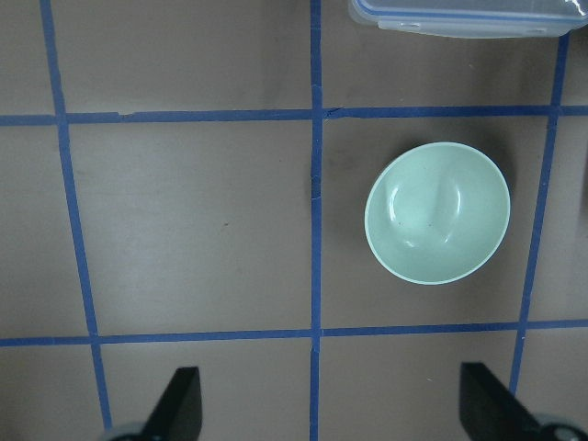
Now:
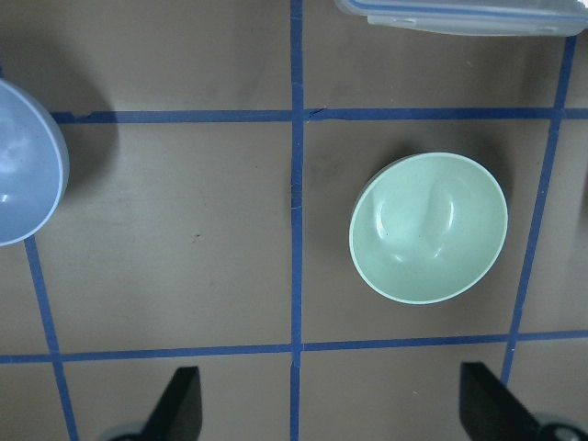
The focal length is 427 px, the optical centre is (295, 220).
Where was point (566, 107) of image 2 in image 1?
[562, 104]
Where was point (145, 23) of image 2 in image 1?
[184, 34]
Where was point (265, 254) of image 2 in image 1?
[287, 242]
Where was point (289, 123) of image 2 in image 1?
[310, 121]
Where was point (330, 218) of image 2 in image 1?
[346, 208]
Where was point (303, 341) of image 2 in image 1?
[322, 326]
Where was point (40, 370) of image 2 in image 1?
[80, 352]
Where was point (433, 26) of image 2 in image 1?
[436, 29]
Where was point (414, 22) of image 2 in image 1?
[419, 26]
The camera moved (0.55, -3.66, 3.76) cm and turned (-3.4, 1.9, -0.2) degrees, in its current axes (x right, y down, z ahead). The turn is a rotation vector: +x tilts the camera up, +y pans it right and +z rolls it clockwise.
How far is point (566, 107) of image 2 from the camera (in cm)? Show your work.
Match in image 1: (562, 104)
Lens distortion: small
Without the rotation = (562, 104) rotated by (3.4, -1.9, 0.2) degrees = (548, 80)
Parallax in y = 80 - 107 = -27 px
Pixels from centre = 80 - 220 = -140 px
Depth = (focal length · move down - pixels from centre · move ahead) / parallax = (427 · (-3.66) - (-140) · 3.76) / (-27) = (-1562.82 - (-526.4)) / (-27) = -1036.42 / (-27) = 38.4 cm
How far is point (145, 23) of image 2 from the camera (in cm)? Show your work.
Match in image 1: (184, 34)
Lens distortion: small
Without the rotation = (184, 34) rotated by (3.4, -1.9, 0.2) degrees = (166, 1)
Parallax in y = 1 - 23 = -22 px
Pixels from centre = 1 - 220 = -219 px
Depth = (focal length · move down - pixels from centre · move ahead) / parallax = (427 · (-3.66) - (-219) · 3.76) / (-22) = (-1562.82 - (-823.44)) / (-22) = -739.38 / (-22) = 33.6 cm
